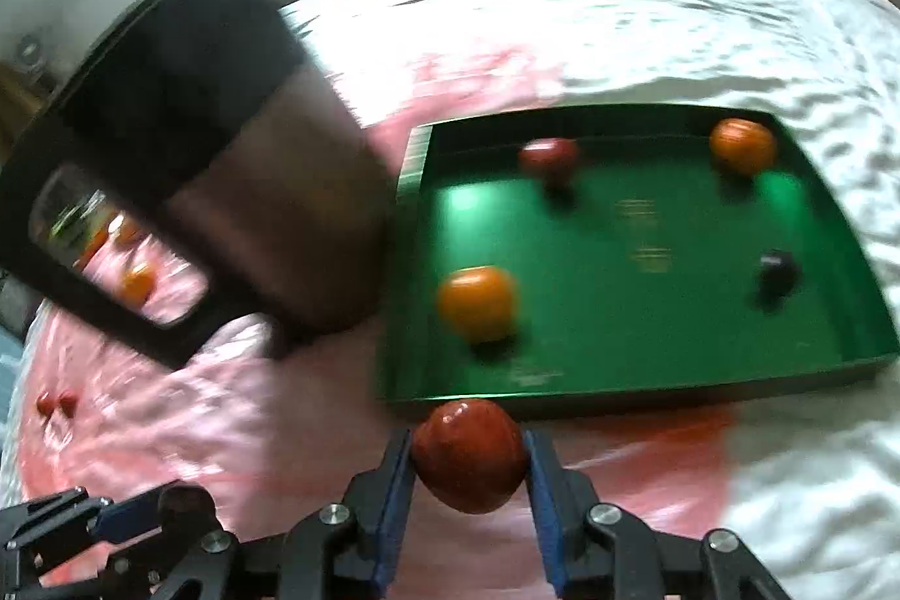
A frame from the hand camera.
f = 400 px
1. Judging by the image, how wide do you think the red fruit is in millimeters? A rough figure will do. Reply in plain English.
Close to 34 millimetres.
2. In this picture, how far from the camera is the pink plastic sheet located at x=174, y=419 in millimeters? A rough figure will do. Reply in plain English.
The depth is 228 millimetres.
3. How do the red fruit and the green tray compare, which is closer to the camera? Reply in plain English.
the red fruit
